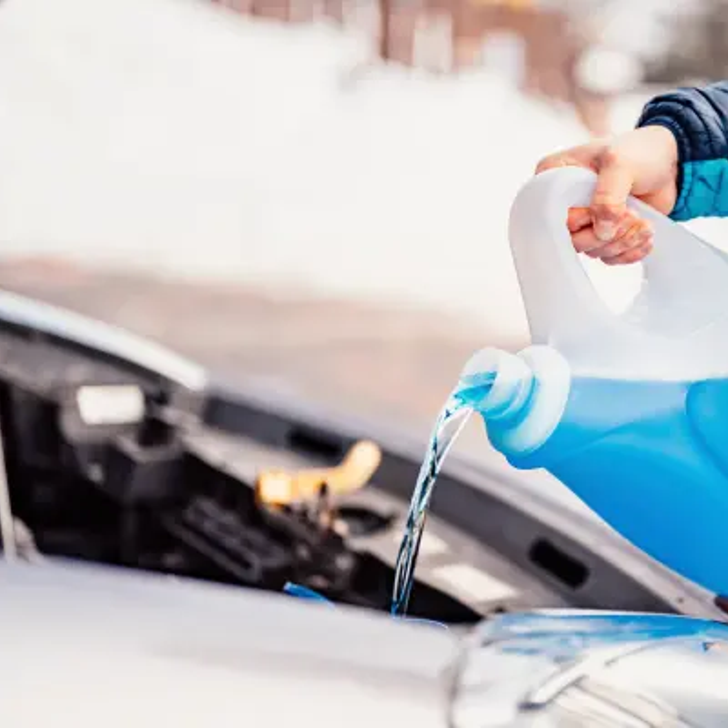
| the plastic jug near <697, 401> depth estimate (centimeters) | 135.9 |
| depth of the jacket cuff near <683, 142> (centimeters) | 144.3 |
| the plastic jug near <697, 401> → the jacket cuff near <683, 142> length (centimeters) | 19.6 |
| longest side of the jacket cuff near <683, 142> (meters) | 0.084 |
